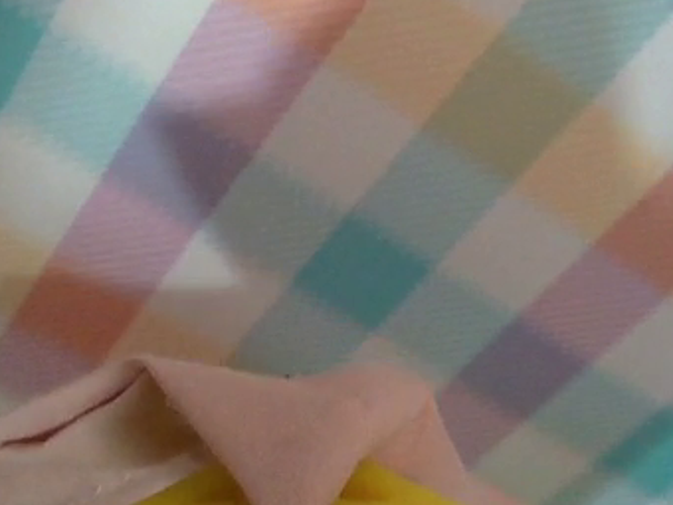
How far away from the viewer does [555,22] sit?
53.3 cm

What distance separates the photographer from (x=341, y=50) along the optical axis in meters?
0.541

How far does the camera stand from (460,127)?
574 mm

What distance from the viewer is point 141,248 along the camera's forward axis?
627mm

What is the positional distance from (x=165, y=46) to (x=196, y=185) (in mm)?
112

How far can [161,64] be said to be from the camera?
544 mm

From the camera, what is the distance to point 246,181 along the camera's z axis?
595mm

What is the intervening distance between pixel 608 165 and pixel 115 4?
37.9 cm

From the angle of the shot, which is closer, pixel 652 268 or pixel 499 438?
pixel 652 268

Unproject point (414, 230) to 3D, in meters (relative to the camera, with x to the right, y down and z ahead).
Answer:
(0.061, -0.018, 0.622)

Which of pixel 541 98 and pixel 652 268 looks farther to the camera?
pixel 652 268

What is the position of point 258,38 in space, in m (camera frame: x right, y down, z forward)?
(-0.055, -0.150, 0.535)

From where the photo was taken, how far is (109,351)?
0.683 metres

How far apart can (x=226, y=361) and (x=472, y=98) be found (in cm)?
31.2

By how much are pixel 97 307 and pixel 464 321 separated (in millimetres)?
312

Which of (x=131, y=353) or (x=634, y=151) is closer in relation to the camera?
(x=634, y=151)

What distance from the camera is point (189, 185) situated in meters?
0.597

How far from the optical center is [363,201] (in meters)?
0.607

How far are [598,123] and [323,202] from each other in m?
0.212

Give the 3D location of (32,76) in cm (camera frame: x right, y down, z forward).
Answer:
(-22.1, -12.8, 54.6)

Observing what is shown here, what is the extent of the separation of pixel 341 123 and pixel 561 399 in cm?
33.4

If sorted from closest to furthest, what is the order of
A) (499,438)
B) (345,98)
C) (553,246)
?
1. (345,98)
2. (553,246)
3. (499,438)

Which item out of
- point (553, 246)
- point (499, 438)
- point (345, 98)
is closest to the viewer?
point (345, 98)
